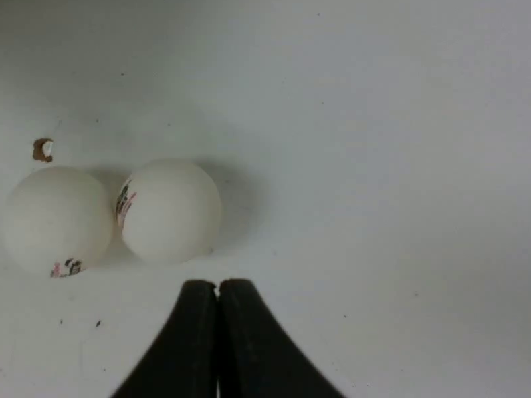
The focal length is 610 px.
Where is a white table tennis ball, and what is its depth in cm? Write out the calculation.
Location: (168, 202)
Opposite edges: (153, 161), (185, 260)
Span in pixels = √((185 − 153)² + (260 − 161)²) = 104 px
Real span ≈ 3.9 cm
Depth = focal length × real span ÷ span in pixels = 610 × 3.9 ÷ 104 = 22.9 cm
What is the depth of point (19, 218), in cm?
21.0
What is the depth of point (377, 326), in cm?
26.8
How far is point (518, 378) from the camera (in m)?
0.280
